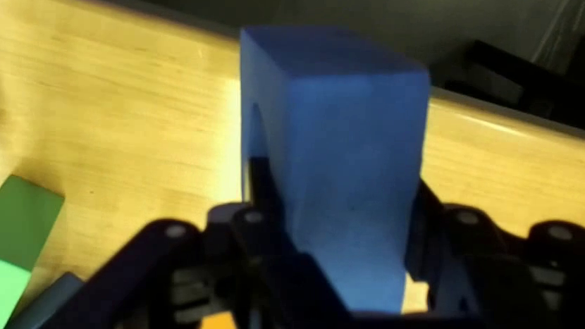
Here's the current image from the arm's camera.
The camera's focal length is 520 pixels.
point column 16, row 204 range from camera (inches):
10.8
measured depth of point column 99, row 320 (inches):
3.5
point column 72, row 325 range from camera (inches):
3.4
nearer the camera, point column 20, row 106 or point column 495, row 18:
point column 20, row 106
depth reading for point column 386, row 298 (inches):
6.0
